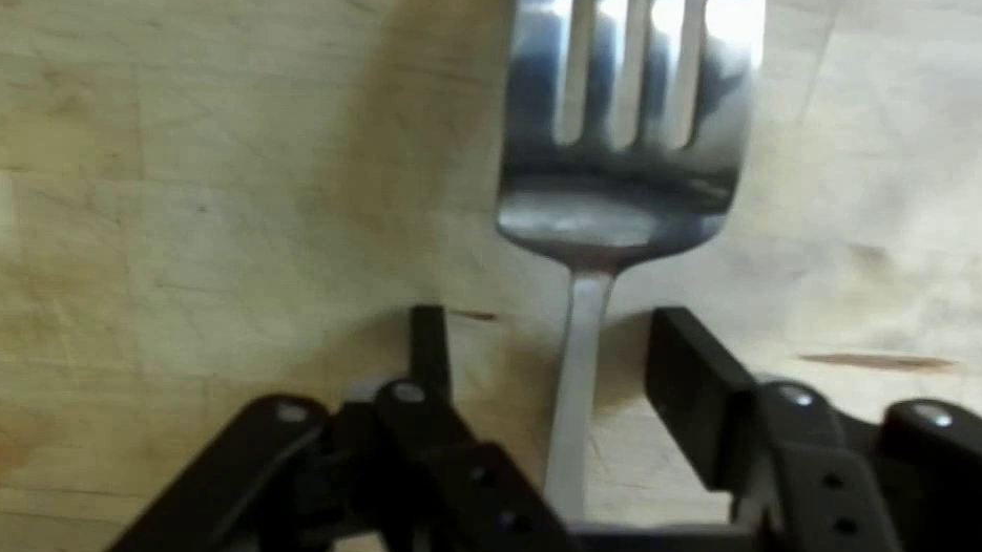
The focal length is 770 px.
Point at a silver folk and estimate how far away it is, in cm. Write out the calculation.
Location: (614, 199)
Opposite edges: (497, 195), (730, 211)
Apparent size = sqrt((730 - 497)^2 + (211 - 195)^2) = 234 px
Actual size ≈ 4.0 cm
Depth = focal length * actual size / apparent size = 770 * 4.0 / 234 = 13.2 cm
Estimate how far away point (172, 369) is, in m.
0.177
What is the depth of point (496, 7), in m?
0.140
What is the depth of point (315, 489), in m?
0.114
